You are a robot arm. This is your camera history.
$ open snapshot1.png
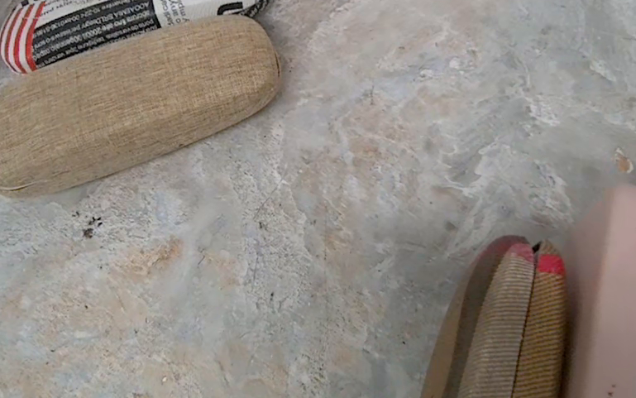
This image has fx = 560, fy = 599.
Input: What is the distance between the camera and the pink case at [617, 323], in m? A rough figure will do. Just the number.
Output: 0.17
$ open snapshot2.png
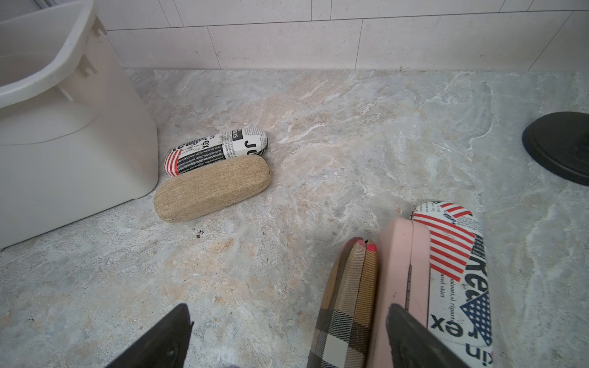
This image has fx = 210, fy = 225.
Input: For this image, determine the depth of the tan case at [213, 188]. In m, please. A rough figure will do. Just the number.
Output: 0.27
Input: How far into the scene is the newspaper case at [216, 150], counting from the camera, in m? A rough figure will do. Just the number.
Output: 0.31
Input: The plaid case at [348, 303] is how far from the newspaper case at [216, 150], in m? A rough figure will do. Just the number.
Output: 0.25
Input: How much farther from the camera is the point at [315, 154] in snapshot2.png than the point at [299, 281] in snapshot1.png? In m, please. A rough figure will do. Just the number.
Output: 0.06
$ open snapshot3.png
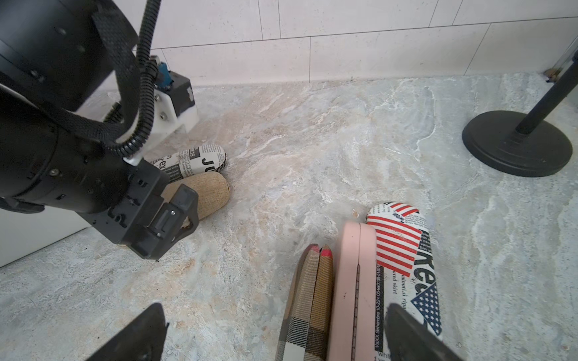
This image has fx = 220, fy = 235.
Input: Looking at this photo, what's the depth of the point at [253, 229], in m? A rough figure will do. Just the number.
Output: 0.30
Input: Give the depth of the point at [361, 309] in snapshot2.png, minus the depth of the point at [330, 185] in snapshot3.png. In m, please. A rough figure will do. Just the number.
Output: -0.17
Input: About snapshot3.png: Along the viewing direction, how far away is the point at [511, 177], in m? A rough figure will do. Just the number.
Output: 0.32
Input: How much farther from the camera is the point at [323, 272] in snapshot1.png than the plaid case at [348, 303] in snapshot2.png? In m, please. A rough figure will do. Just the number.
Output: 0.10
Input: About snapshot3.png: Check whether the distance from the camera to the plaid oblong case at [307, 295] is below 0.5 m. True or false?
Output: True
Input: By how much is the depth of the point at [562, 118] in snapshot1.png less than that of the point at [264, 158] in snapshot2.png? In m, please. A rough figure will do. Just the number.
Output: 0.06
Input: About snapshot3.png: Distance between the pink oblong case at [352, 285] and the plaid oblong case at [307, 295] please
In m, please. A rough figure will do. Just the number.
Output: 0.04
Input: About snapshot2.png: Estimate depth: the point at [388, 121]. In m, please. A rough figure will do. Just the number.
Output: 0.35
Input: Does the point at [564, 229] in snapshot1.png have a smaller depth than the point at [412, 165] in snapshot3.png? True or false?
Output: True
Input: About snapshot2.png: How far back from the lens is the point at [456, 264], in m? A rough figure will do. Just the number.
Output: 0.19
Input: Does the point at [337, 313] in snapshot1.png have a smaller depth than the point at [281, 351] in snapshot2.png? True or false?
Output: False
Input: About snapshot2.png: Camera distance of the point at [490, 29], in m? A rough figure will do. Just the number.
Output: 0.36
